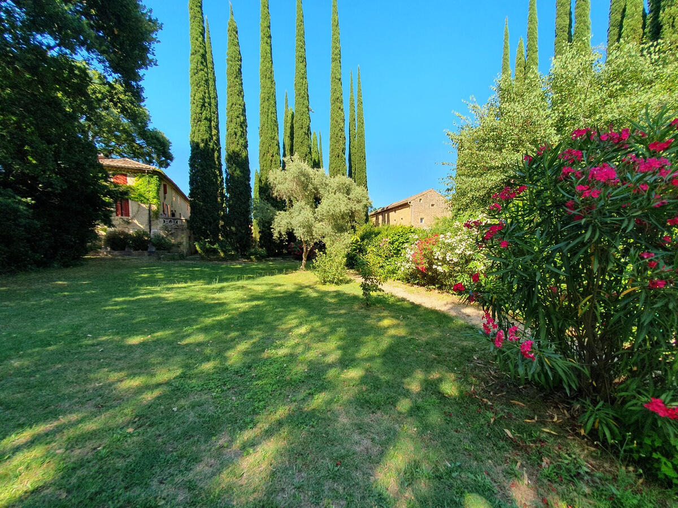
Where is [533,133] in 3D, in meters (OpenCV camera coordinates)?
(7.16, -4.45, 9.59)

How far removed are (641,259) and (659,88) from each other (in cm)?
1219

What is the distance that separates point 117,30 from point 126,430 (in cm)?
1011

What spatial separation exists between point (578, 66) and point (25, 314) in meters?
17.3

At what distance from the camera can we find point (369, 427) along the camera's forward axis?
7.24 ft

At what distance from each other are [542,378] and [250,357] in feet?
10.6

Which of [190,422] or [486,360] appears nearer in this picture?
[190,422]

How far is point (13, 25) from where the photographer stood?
5.56 metres

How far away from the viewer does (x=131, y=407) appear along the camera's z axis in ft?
7.85

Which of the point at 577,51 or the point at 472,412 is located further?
the point at 577,51

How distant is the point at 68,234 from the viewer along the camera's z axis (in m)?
11.3

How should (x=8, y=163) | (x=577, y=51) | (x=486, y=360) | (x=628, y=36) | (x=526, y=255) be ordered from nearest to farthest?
(x=526, y=255) < (x=486, y=360) < (x=8, y=163) < (x=577, y=51) < (x=628, y=36)

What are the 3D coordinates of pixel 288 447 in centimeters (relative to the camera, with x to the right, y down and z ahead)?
(-38, 147, 197)

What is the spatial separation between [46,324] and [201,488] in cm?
518

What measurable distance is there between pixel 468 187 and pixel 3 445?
13.2 metres

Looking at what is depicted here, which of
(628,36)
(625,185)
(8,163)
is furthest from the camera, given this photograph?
(628,36)

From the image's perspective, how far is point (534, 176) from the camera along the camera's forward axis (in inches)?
87.4

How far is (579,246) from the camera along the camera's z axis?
6.70 feet

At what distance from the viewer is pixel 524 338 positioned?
2.28m

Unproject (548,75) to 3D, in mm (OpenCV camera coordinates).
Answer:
(8226, -7008, 10195)

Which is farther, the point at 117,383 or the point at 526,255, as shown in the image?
the point at 117,383

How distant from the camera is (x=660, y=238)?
5.86 feet

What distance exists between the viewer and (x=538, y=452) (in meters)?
1.93
